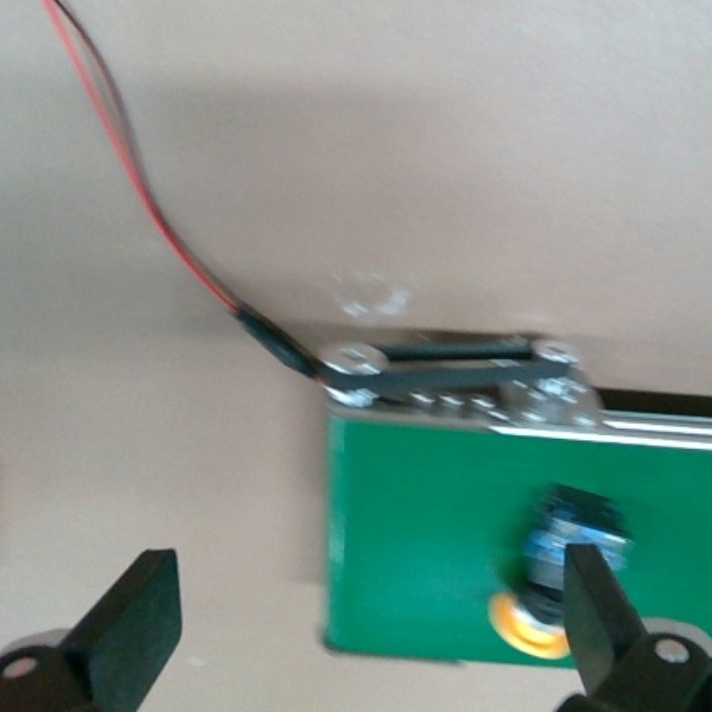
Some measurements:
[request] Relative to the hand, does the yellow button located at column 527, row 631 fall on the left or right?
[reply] right
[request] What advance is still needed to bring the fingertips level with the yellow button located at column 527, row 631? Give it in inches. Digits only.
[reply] 6.5
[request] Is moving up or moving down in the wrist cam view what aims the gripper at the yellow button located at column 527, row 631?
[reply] down
